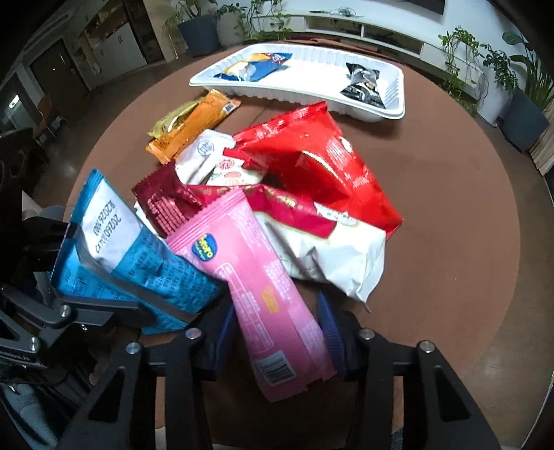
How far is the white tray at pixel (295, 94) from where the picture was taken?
18.1 cm
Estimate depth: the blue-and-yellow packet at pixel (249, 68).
20.9 cm
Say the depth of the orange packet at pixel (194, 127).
18.3 cm
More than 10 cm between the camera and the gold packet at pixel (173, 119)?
yes
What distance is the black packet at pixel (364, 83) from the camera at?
17.0 cm
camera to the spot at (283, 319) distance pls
9.3 cm
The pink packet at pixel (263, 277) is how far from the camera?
9.7 cm
